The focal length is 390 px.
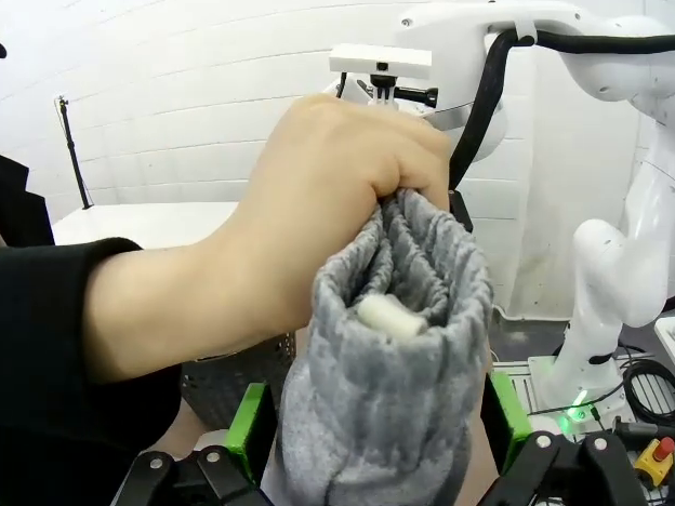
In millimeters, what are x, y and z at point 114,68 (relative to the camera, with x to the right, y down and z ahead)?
(-1168, -969, 1655)

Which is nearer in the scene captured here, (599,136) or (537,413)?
(537,413)

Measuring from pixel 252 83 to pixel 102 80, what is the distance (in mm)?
876

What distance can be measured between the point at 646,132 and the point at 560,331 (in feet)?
3.717

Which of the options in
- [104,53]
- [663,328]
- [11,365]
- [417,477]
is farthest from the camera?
[104,53]

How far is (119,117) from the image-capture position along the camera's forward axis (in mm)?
1791

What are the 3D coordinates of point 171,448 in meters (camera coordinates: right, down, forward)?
(-0.276, 0.323, 0.553)

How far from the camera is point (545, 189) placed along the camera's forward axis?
161.6 centimetres

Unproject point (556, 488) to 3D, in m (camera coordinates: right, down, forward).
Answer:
(0.060, 0.064, 0.081)

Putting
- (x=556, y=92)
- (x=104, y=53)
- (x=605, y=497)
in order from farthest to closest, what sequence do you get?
(x=104, y=53)
(x=556, y=92)
(x=605, y=497)

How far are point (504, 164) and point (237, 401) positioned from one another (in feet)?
5.058

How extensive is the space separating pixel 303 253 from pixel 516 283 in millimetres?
1965

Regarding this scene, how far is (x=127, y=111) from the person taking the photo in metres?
1.775

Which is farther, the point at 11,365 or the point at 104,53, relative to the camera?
the point at 104,53

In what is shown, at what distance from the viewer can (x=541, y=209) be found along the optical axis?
1.666 meters

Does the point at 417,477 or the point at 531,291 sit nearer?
the point at 417,477

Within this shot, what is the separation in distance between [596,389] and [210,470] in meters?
0.844

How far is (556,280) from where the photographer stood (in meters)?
1.811

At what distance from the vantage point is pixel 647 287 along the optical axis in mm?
476

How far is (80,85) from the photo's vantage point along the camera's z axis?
5.608ft

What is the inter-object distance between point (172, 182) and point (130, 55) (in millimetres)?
728

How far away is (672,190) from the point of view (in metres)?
0.441

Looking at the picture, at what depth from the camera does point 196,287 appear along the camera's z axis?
0.151 metres
